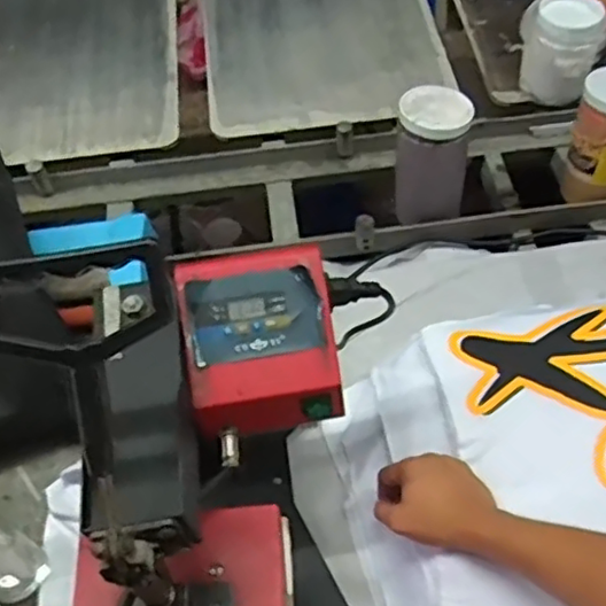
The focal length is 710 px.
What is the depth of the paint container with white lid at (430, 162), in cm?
96.3
